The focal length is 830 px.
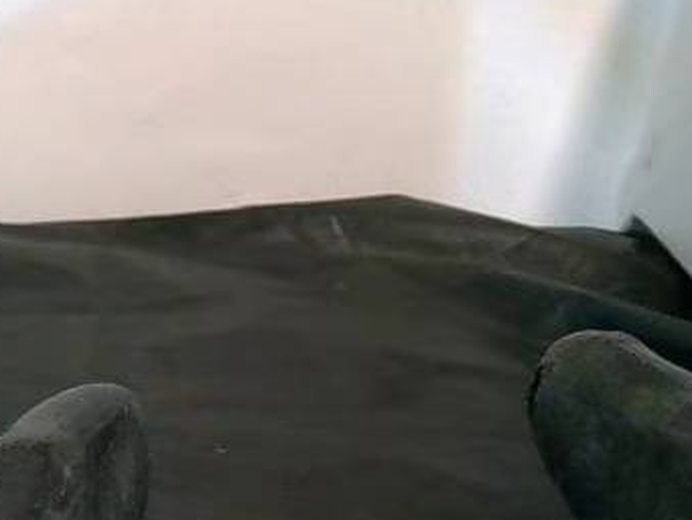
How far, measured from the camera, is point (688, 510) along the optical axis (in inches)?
2.86

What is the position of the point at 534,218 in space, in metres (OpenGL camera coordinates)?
(0.123, 0.027, -0.559)

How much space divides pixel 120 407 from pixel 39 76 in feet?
1.374

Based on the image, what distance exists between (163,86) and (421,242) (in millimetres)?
174

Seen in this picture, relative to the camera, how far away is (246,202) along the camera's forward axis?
0.518 m

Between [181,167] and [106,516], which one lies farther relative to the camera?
[181,167]

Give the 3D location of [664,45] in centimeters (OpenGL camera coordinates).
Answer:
(18.4, 12.4, -50.5)

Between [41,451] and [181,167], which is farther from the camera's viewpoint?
[181,167]

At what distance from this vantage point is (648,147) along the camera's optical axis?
51.3 centimetres

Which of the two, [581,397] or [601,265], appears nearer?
[581,397]

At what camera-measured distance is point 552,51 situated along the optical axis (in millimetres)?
515

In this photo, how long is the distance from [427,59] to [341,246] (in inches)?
5.15

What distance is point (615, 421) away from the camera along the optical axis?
0.085 meters

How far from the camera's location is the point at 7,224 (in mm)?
466

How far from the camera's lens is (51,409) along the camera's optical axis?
80 mm

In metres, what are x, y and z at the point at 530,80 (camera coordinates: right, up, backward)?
(0.111, 0.108, -0.521)

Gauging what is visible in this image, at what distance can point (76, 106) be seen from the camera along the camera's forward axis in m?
0.472

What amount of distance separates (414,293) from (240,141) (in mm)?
153

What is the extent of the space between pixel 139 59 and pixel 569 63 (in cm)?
25.7

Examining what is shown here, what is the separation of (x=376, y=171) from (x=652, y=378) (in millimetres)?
448

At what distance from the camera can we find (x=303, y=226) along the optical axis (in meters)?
0.474
